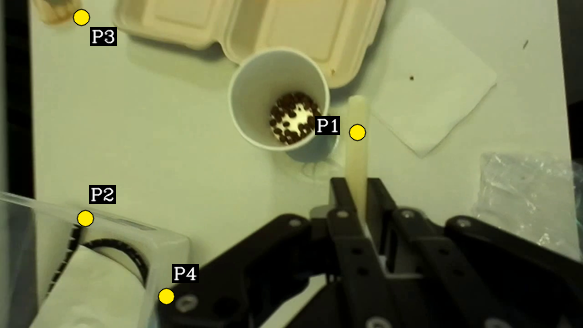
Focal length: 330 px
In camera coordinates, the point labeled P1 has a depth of 17cm.
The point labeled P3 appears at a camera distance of 45cm.
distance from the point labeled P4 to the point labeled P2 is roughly 29cm
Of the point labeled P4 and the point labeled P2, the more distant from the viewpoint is the point labeled P2.
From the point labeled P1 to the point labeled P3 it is 46cm.
